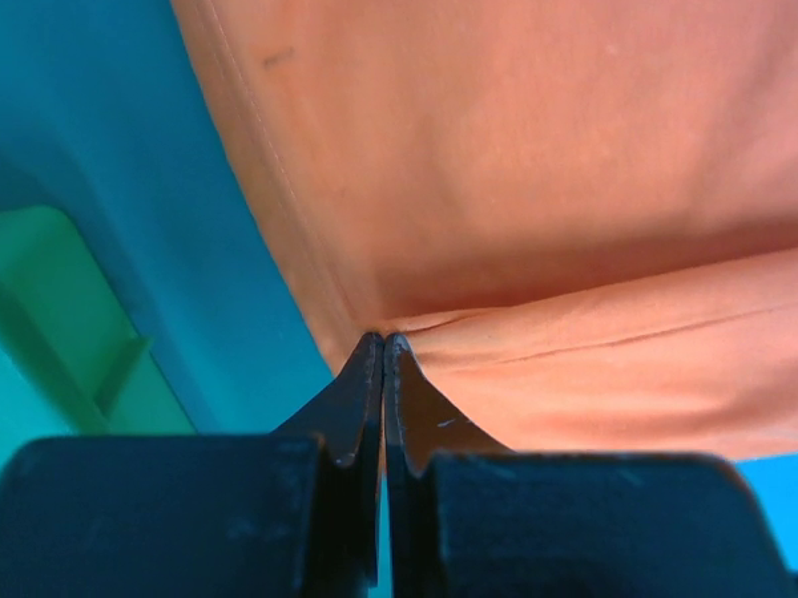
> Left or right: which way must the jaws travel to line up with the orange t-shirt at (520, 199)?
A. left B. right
B. right
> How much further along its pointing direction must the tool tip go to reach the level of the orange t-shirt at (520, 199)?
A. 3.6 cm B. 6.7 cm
A. 3.6 cm
